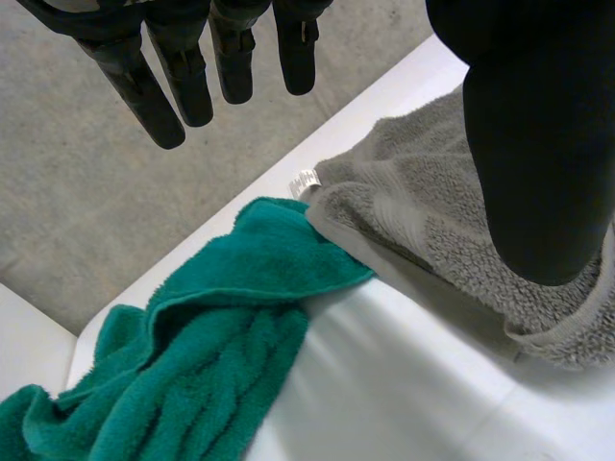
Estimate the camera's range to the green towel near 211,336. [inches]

about 10.0 inches

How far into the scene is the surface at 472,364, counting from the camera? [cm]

about 19.1 centimetres

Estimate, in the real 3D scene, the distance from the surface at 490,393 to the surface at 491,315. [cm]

about 4.3 centimetres

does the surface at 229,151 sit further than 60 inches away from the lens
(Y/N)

N

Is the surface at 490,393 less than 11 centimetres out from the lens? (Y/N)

N

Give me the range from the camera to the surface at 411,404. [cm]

about 19.2 centimetres

